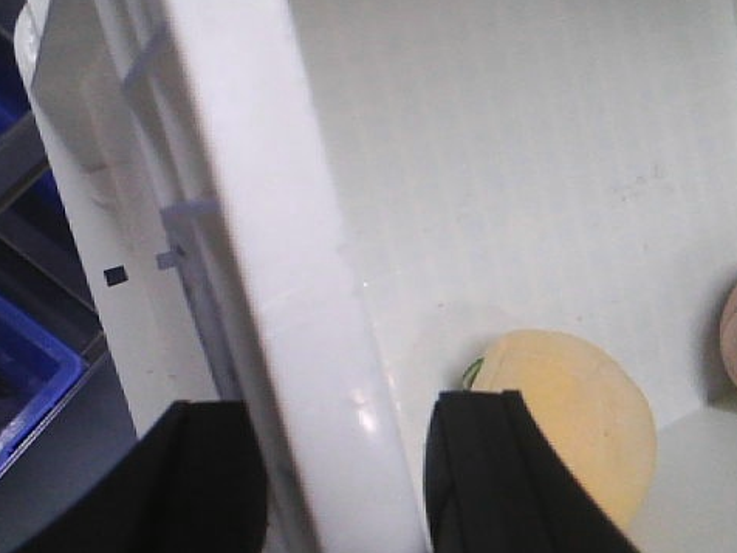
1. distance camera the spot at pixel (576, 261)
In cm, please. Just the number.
39.1
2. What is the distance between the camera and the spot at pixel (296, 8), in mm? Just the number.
316
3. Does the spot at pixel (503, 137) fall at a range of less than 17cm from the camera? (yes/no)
no
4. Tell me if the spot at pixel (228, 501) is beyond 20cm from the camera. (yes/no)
no
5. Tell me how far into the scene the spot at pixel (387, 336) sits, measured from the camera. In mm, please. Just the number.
342
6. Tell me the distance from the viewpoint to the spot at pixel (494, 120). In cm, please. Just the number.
37.2
